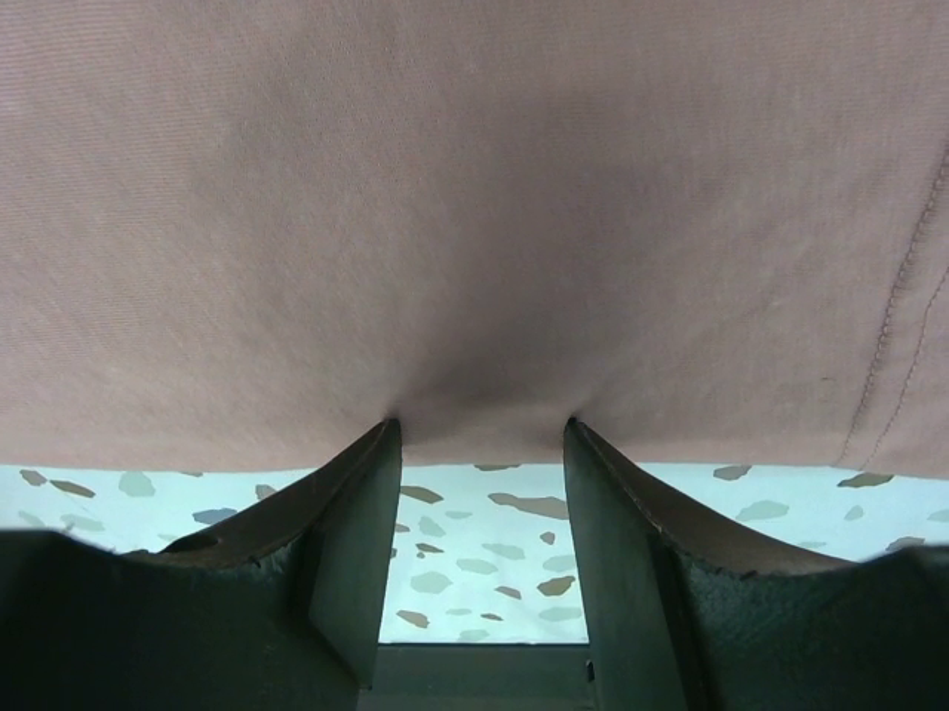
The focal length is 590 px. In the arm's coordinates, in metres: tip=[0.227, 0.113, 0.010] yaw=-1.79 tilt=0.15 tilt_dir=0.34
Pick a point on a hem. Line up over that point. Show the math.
Hem: at (178, 433)
Spot straight below the gripper: (482, 420)
Offset right in the picture: about -0.085 m
Offset up in the picture: about -0.010 m
Picture right, in the arm's axes = (cos(yaw), sin(yaw)) = (cos(-1.79), sin(-1.79)) = (-0.217, -0.976)
Picture up, in the arm's axes = (-sin(yaw), cos(yaw)) = (0.976, -0.217)
Move = offset right * picture right + offset up * picture up = -0.085 * (-0.217, -0.976) + (-0.010) * (0.976, -0.217) = (0.009, 0.085) m
New position = tip + move = (0.227, 0.113) + (0.009, 0.085) = (0.236, 0.198) m
Distance to move = sqrt(0.009^2 + 0.085^2) = 0.085 m
Lined up to begin with (within 0.02 m)? 0.085 >= 0.02, so no
